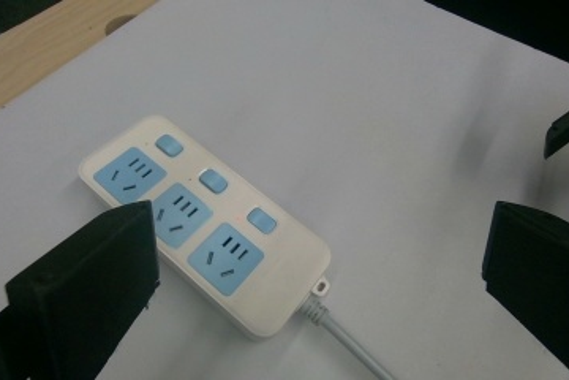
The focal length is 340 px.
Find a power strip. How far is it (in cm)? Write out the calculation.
Pixel: (206, 227)
Edge pixels: (211, 298), (288, 215)
Apparent span = sqrt((288 - 211)^2 + (298 - 215)^2) = 113 px
Actual span ≈ 7.0 cm
Distance from the camera = focal length * actual span / apparent span = 340 * 7.0 / 113 = 21.1 cm
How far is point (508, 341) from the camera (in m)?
0.235
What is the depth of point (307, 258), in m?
0.213
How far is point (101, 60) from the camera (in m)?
0.304
